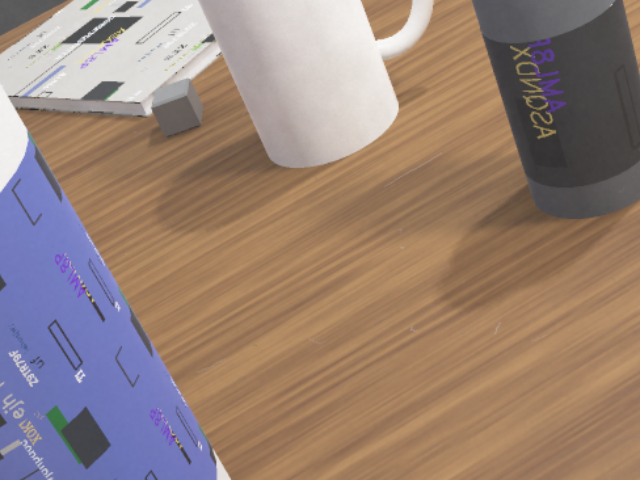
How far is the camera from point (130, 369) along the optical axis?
293 mm

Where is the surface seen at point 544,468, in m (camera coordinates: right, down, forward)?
(0.068, 0.069, 0.341)

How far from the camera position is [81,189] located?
62.2 centimetres

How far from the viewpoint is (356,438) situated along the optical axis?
0.382 metres

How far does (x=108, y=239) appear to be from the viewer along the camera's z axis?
56.4cm

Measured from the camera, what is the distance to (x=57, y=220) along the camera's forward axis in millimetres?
276

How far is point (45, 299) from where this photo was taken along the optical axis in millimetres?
267

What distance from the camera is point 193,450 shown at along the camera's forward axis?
0.318m

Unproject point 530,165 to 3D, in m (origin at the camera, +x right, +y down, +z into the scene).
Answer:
(0.080, -0.028, 0.437)

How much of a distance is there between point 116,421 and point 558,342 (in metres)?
0.165

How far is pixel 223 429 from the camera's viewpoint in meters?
0.411
